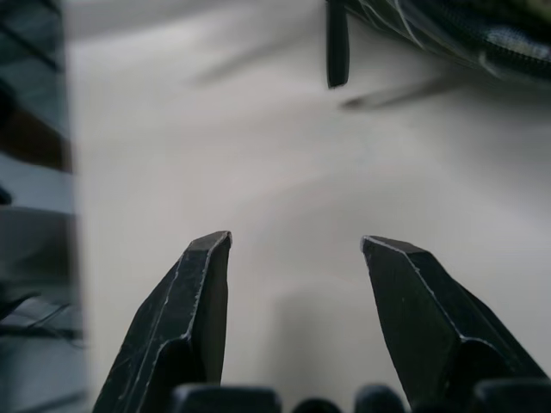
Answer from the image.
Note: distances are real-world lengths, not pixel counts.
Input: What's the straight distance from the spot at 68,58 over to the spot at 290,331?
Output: 255 mm.
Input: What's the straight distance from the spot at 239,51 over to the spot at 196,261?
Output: 189 mm.
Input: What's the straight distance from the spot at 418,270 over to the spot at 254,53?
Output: 191 mm.
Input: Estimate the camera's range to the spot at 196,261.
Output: 73 mm.
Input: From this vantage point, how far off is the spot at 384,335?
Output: 87 mm.
